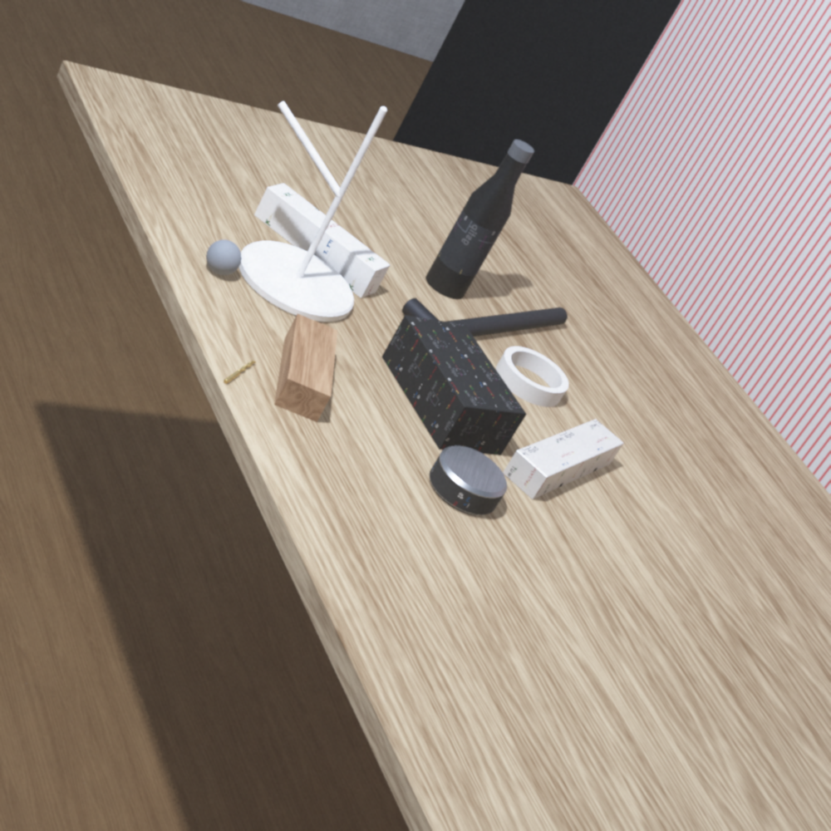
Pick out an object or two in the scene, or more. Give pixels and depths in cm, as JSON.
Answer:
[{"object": "box", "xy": [453, 385], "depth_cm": 181.8}, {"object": "can", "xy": [468, 480], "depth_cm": 173.1}]

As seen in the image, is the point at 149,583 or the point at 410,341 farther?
the point at 149,583

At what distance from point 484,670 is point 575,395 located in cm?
63.9

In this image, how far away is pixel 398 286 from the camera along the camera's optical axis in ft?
6.926

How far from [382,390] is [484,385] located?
12.2 cm

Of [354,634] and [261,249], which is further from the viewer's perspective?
[261,249]

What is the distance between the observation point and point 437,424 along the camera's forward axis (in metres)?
1.831

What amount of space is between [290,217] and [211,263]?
0.197 meters

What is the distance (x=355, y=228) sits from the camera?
219.2 cm

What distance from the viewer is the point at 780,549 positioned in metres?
2.020

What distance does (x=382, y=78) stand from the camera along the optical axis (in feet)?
17.880

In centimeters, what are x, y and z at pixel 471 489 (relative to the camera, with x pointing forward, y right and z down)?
(172.5, 6.1, 8.1)

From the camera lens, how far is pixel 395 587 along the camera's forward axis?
5.175 ft

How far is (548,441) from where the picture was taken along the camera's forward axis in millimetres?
1883

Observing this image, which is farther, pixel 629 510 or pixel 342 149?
pixel 342 149

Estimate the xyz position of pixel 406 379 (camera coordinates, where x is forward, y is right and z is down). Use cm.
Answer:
(188.8, -1.0, -4.3)

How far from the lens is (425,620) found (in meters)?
1.556

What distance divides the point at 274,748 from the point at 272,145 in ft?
3.353
